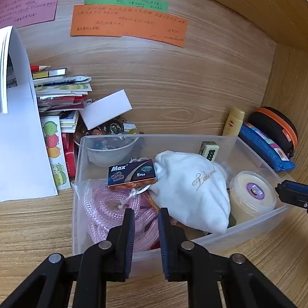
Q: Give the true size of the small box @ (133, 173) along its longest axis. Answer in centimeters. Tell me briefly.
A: Approximately 4.6 cm.
